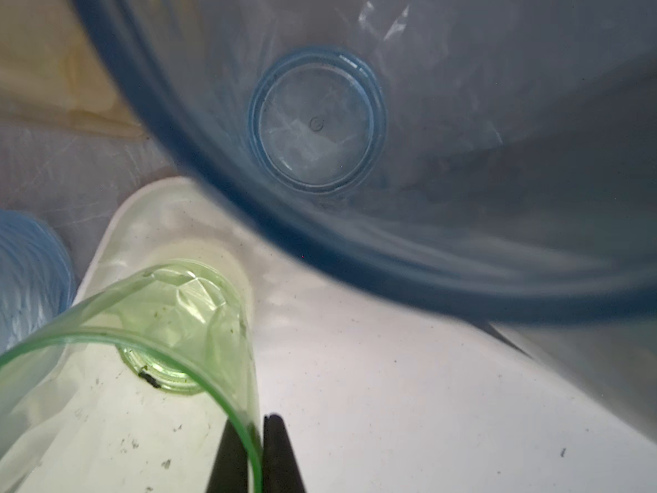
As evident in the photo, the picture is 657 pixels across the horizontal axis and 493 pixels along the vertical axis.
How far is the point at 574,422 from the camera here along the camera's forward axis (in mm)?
197

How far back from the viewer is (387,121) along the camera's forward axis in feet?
0.565

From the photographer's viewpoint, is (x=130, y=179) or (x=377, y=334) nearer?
(x=130, y=179)

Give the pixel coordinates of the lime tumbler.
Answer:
(99, 447)

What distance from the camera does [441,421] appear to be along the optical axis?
0.186 meters

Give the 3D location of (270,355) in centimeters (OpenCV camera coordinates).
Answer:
(-2.8, 4.6, 17.0)

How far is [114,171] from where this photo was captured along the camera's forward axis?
0.152 m

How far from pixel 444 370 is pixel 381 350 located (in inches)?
1.17

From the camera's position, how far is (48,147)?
0.146 meters

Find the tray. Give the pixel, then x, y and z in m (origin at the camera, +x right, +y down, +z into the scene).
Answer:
(406,447), at (0.033, 0.085, 0.185)

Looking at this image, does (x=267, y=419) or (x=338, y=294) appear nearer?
(x=267, y=419)

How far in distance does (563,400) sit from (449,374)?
0.053 meters

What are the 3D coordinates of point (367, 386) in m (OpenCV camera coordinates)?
(0.016, 0.059, 0.179)

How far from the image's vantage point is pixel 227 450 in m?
0.081

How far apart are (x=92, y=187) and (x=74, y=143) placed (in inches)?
0.80

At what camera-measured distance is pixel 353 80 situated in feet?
0.550

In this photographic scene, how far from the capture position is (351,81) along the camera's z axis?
0.167 metres

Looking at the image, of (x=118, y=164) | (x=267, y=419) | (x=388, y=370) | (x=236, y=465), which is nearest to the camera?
(x=236, y=465)

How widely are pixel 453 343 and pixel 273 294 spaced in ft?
0.273
